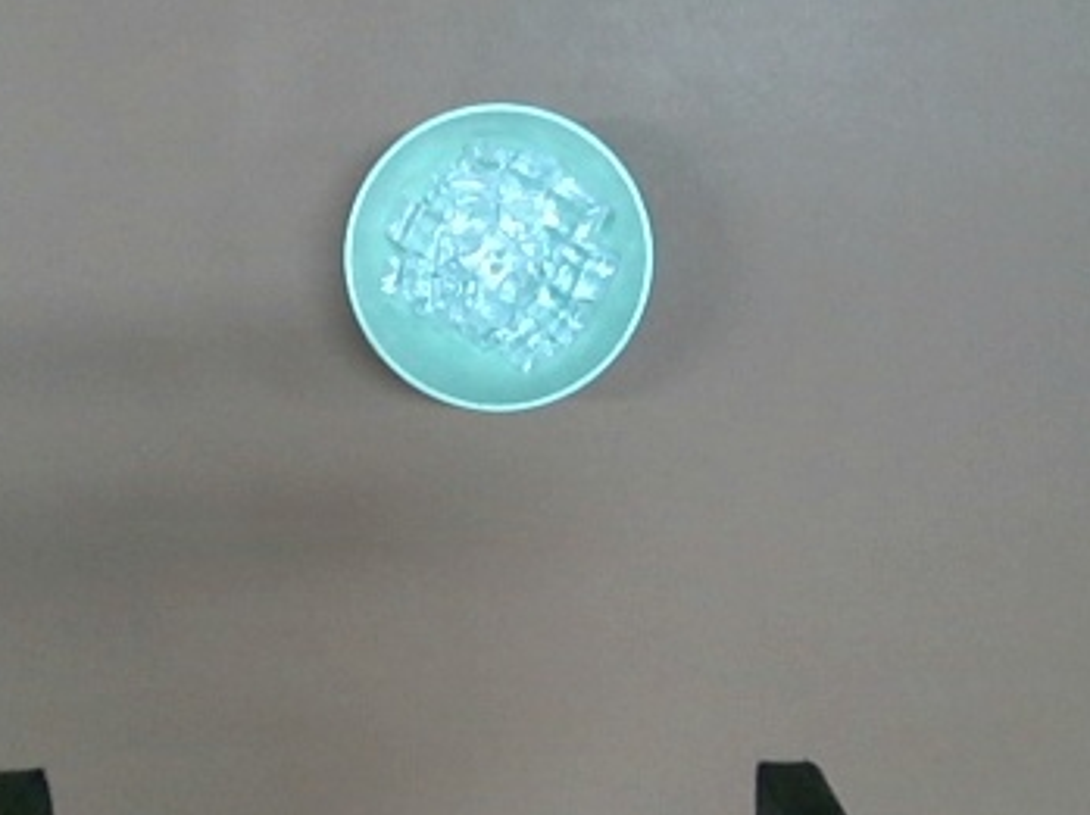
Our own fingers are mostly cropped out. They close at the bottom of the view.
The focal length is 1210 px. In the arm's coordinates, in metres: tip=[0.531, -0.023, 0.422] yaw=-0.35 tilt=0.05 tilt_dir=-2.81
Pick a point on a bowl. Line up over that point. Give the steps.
Bowl: pixel (501, 226)
Going straight down, the gripper lands at: (488, 347)
Error right in the image ≈ 0.007 m
Error up in the image ≈ 0.056 m
Image right, in the arm's axes = (cos(yaw), sin(yaw)) = (cos(-0.35), sin(-0.35)) = (0.939, -0.343)
Image up, in the arm's axes = (-sin(yaw), cos(yaw)) = (0.343, 0.939)
Move = error right × image right + error up × image up = 0.007 × (0.939, -0.343) + 0.056 × (0.343, 0.939) = (0.026, 0.050) m
New position = tip + move = (0.531, -0.023) + (0.026, 0.050) = (0.557, 0.027) m
Length of the move = √(0.026² + 0.050²) = 0.056 m
Lined up before the move (within 0.02 m)? 0.056 ≥ 0.02, so no
